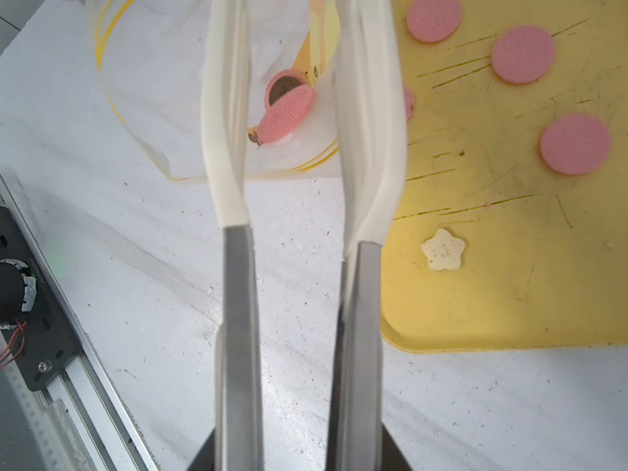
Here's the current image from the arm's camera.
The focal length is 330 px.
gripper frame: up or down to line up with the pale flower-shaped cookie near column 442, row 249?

In the tool frame, the vertical direction toward the pale flower-shaped cookie near column 442, row 249 is down.

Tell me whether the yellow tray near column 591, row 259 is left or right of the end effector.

Looks like right.

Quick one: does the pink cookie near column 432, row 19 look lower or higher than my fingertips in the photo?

In the photo, the pink cookie near column 432, row 19 appears higher than the fingertips.

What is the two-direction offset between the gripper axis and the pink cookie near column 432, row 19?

The offset is 10.8 centimeters to the right and 12.3 centimeters up.

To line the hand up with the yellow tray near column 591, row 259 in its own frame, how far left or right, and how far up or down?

The sideways and vertical offset from the gripper's axis to the yellow tray near column 591, row 259 is 20.4 centimeters to the right and 2.3 centimeters down.

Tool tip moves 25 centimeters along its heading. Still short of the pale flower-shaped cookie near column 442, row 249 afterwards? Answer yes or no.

no

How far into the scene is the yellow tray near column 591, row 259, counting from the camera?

Looks like 23.4 centimeters.

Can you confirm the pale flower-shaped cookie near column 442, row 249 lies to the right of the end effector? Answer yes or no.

yes

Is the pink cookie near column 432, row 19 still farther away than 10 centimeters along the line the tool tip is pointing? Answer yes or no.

yes

